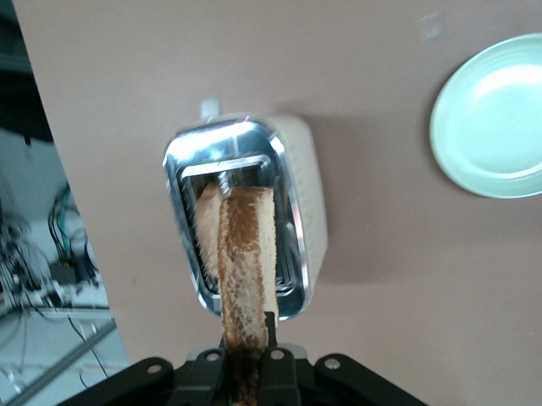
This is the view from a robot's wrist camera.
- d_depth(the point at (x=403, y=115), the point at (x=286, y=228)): 10.0cm
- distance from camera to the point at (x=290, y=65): 48.5cm
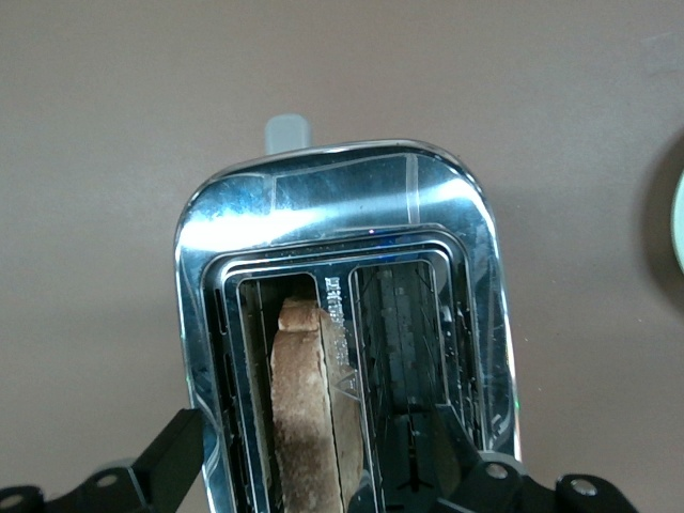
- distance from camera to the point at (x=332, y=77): 35.3cm
